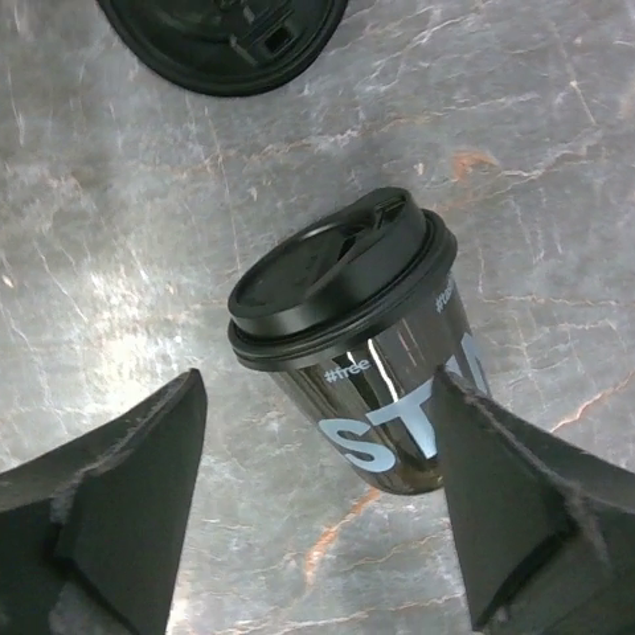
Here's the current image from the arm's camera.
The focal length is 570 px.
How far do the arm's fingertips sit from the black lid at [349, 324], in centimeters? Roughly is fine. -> 4 cm
